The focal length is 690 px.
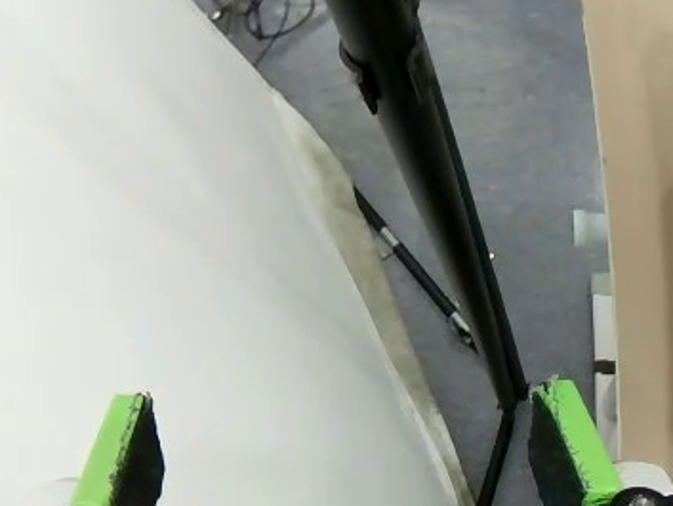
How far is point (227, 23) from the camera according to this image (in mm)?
1771

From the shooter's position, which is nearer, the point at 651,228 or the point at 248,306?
the point at 651,228

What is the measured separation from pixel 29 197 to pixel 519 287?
3.480ft

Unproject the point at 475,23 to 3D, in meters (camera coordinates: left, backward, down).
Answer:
(-0.330, -1.564, -0.544)

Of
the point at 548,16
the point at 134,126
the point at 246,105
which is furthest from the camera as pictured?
the point at 548,16

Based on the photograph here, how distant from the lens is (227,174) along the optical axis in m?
0.932

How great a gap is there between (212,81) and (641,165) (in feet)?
2.715

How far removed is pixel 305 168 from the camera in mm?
1468

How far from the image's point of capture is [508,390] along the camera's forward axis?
3.067 feet

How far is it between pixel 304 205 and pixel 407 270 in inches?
10.14

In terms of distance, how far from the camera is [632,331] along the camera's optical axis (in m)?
0.412

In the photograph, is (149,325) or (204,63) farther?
(204,63)

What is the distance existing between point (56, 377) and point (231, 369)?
250 mm

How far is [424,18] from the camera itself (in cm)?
160.7

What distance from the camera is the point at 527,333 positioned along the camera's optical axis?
4.280 feet

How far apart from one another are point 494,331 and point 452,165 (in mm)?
310

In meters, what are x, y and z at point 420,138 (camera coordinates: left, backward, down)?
(-0.035, -0.286, -0.048)

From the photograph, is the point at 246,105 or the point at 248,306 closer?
the point at 248,306

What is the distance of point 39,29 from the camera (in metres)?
0.585

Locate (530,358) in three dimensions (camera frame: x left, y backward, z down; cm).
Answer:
(-37.2, -128.6, 20.4)

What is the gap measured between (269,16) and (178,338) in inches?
54.00

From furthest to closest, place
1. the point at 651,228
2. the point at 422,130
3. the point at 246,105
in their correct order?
the point at 246,105 → the point at 651,228 → the point at 422,130

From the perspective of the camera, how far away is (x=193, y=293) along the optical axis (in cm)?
64.0
